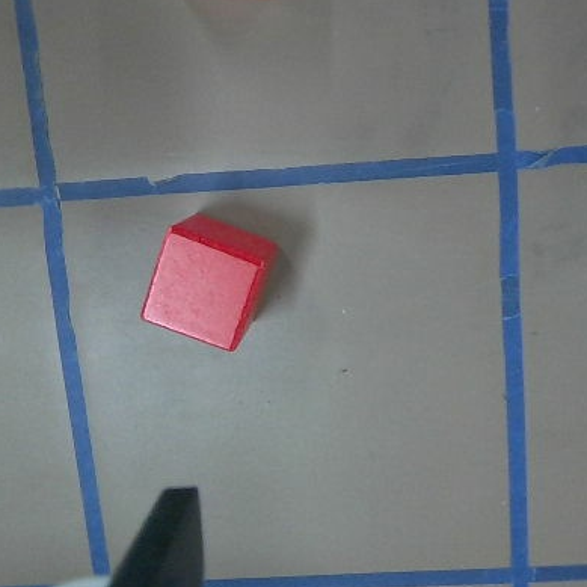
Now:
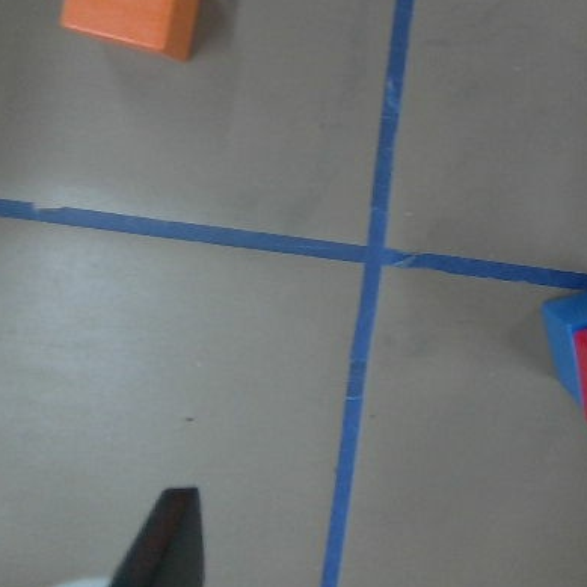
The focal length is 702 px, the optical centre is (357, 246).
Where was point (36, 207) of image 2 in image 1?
[151, 181]
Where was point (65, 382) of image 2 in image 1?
[212, 354]
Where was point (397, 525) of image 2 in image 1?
[581, 444]
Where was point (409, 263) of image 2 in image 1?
[546, 162]
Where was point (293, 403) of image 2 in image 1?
[449, 334]
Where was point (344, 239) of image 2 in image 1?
[472, 150]
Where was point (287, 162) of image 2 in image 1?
[397, 80]
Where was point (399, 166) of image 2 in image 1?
[517, 60]
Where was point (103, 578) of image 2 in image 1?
[286, 548]
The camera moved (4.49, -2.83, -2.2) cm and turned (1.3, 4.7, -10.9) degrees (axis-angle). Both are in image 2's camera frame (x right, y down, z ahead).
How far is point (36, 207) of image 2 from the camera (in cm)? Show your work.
In image 1: (151, 181)
Lens distortion: small
Without the rotation = (151, 181) rotated by (-1.3, -4.7, 10.9) degrees = (103, 151)
Shift in x = 103 - 36 = 67 px
Pixels from centre = 103 - 357 = -254 px
Depth = (focal length · move right - pixels from centre · move ahead) / shift = (702 · 4.49 - (-254) · (-2.2)) / 67 = (3151.98 - 558.8) / 67 = 2593.18 / 67 = 38.7 cm
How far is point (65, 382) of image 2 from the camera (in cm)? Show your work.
In image 1: (212, 354)
Lens distortion: small
Without the rotation = (212, 354) rotated by (-1.3, -4.7, 10.9) degrees = (131, 337)
Shift in x = 131 - 65 = 66 px
Pixels from centre = 131 - 357 = -226 px
Depth = (focal length · move right - pixels from centre · move ahead) / shift = (702 · 4.49 - (-226) · (-2.2)) / 66 = (3151.98 - 497.2) / 66 = 2654.78 / 66 = 40.2 cm
